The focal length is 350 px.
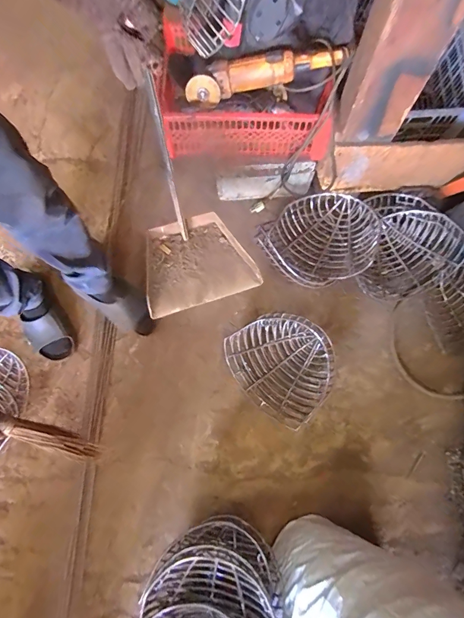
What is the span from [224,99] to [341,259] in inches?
19.96

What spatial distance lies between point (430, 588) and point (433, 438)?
16.28 inches

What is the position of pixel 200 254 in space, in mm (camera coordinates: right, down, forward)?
(-72, -124, 790)

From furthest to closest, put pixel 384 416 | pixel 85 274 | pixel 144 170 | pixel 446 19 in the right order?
1. pixel 144 170
2. pixel 384 416
3. pixel 85 274
4. pixel 446 19

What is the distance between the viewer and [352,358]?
0.964m

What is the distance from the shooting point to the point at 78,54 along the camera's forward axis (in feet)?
3.712

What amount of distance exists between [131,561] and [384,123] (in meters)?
1.168

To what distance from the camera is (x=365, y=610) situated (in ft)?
1.702

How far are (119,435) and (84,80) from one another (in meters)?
1.139

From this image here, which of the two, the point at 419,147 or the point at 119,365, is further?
the point at 119,365

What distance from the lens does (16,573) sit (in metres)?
0.810

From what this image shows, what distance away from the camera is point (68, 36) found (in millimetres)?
1114

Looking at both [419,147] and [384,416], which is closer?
[419,147]

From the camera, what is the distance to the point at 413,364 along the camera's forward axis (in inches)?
38.05

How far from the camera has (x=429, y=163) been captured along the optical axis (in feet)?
2.856

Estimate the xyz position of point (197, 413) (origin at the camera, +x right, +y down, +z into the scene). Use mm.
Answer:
(-92, 280, 917)

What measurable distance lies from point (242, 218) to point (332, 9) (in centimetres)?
51.9

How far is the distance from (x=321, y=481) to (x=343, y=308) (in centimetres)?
47.2

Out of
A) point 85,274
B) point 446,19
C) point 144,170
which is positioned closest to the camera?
point 446,19

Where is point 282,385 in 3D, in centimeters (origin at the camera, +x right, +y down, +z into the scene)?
(13.5, 20.6, 92.4)

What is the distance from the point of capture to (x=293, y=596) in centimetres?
67.9

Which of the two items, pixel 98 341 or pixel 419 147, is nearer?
pixel 419 147

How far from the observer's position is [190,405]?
0.924m
